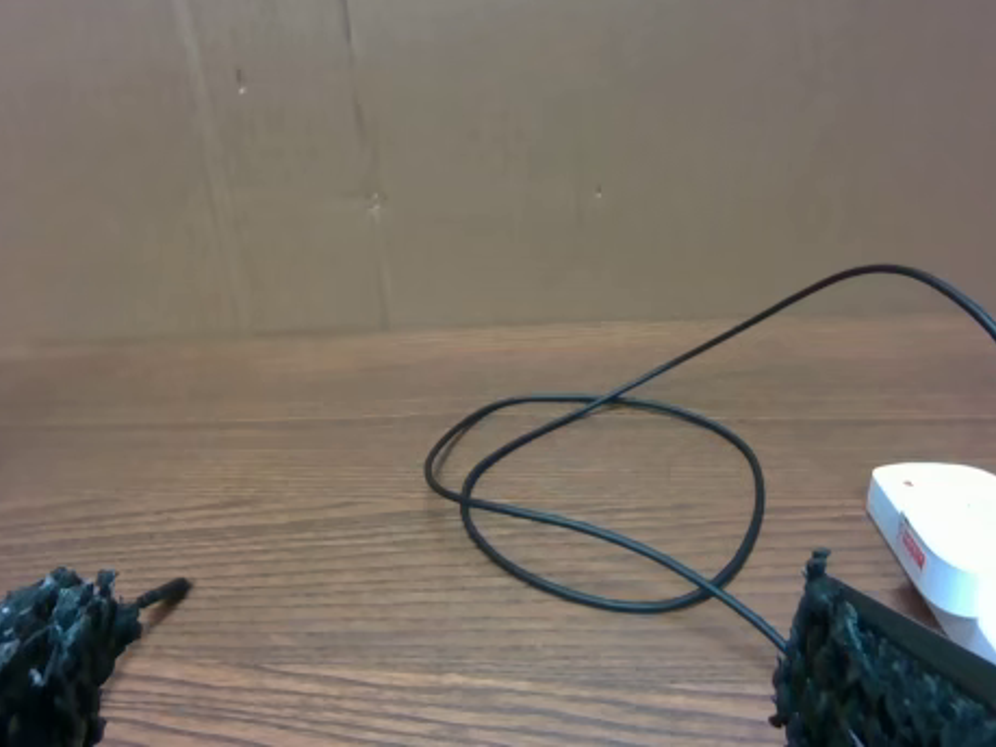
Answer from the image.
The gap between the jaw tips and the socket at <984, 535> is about 28.6 centimetres.
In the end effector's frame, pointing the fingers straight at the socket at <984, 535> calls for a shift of 21.2 centimetres right and 11.2 centimetres down.
